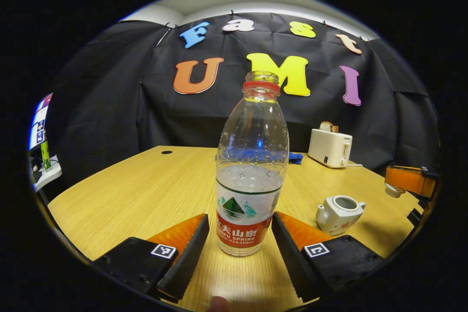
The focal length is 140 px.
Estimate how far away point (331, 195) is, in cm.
27.4
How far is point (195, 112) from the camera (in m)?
0.641
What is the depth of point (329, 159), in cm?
46.0
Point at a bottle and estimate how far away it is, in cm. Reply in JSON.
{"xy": [253, 146], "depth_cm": 9.4}
